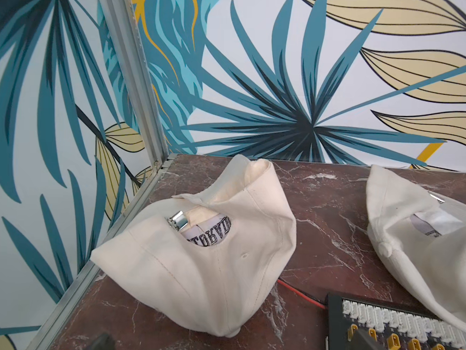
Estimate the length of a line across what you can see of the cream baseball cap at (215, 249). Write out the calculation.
True size ≈ 16.2 cm
Endpoints: (148, 305), (283, 194)
Size in pixels = √((283 − 148)² + (305 − 194)²) = 175 px
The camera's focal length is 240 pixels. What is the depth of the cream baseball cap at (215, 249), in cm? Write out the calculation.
Distance from the camera = focal length × true size / size in pixels = 240 × 16.2 / 175 = 22.2 cm
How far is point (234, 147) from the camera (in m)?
0.491
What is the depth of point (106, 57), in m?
0.376
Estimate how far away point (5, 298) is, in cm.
26.0
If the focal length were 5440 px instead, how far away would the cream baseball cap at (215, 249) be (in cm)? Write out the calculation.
Distance from the camera = focal length × true size / size in pixels = 5440 × 16.2 / 175 = 503.6 cm
